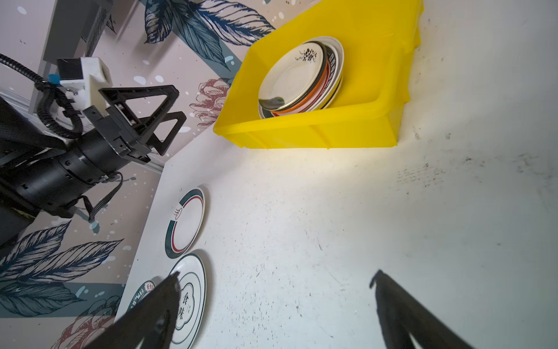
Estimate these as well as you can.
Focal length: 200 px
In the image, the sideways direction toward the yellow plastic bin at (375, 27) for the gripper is right.
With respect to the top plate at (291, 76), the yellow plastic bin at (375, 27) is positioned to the right in the frame.
